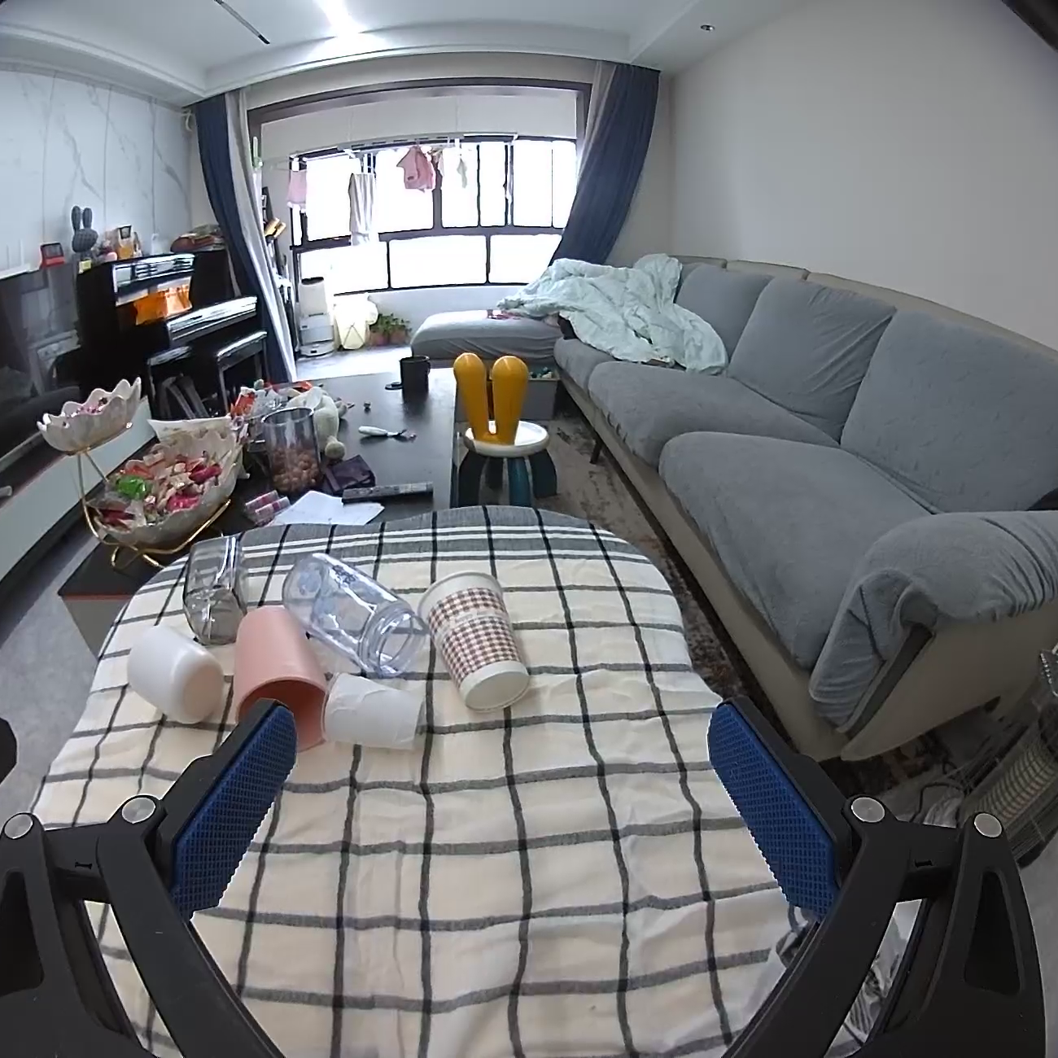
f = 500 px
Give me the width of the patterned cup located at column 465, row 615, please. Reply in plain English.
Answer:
The patterned cup located at column 465, row 615 measures 5.5 cm across.
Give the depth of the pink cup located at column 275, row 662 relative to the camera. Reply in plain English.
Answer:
The pink cup located at column 275, row 662 sits 31.6 cm from the camera.
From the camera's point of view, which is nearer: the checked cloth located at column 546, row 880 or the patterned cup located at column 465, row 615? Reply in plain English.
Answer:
In the comparison between the checked cloth located at column 546, row 880 and the patterned cup located at column 465, row 615, the closer to the camera is the checked cloth.
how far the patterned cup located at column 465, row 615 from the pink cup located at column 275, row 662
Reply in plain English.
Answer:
distance from the patterned cup located at column 465, row 615 to the pink cup located at column 275, row 662 is roughly 14.4 cm
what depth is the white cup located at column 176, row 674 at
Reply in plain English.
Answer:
Measured from the camera, the white cup located at column 176, row 674 is 31.7 cm away.
